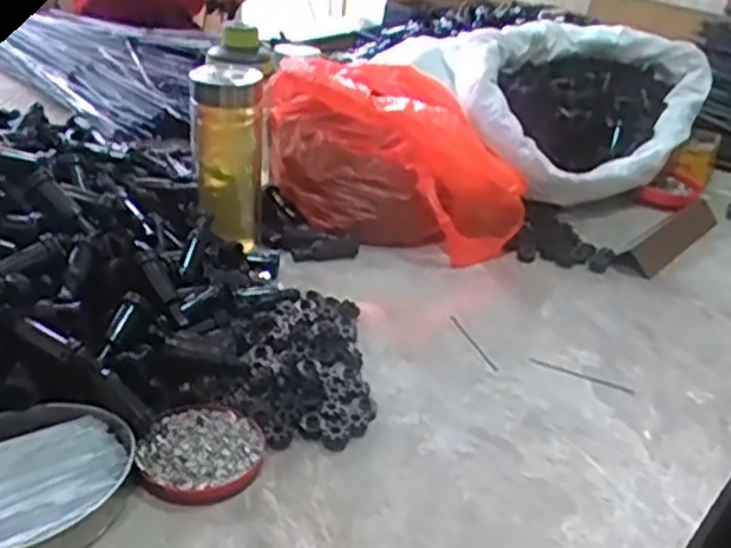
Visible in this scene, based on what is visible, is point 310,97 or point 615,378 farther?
point 310,97

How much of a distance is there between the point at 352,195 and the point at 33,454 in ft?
1.355

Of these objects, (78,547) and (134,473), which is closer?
(78,547)

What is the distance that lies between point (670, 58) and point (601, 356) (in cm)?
55.2

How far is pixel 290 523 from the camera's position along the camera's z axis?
1.529 feet

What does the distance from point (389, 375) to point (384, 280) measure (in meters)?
0.149

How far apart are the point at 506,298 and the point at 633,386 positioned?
6.26 inches

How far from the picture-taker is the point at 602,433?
0.569 m

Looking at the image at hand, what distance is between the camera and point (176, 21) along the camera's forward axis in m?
1.662

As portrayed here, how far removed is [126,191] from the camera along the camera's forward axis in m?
0.686

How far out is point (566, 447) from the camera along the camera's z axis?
0.551 m

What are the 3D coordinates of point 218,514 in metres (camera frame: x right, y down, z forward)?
(-0.089, 0.146, 0.469)

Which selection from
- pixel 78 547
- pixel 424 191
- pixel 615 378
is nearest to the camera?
pixel 78 547

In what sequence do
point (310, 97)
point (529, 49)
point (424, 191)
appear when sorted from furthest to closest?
point (529, 49) > point (310, 97) > point (424, 191)

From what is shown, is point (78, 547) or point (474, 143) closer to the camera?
point (78, 547)

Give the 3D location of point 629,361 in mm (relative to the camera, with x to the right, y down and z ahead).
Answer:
(224, 75, 657)

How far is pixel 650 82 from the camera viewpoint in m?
1.054

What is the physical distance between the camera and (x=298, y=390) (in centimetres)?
55.3

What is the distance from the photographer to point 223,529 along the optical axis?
0.458 metres

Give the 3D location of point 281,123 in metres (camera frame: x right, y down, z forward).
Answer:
(-0.090, -0.161, 0.828)

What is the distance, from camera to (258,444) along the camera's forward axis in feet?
1.670

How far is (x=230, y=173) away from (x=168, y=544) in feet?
1.156

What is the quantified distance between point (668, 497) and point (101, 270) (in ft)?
1.397
